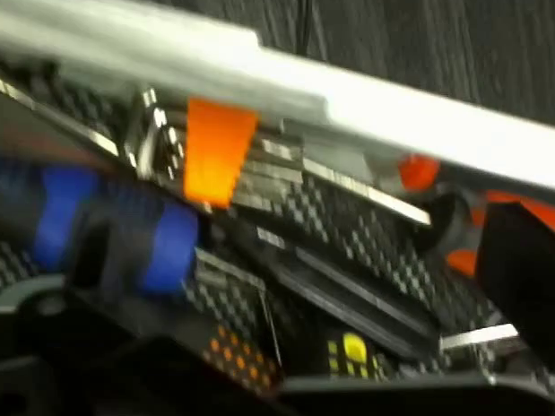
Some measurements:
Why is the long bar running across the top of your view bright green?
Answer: It isn't green; the long bar across the top is white.
Need depth of the point at (415, 332) from the camera.
Answer: 27.7 centimetres
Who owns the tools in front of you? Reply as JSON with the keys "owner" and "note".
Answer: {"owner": null, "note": "The photo can't show who owns the tools."}
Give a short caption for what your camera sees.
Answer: Blurry close-up of assorted hand tools
If I'm looking through this camera, how far away is the point @ (65, 215)?
Answer: 23.0 centimetres
From the point at (35, 185), how far is the point @ (65, 215)?
Answer: 1.6 centimetres
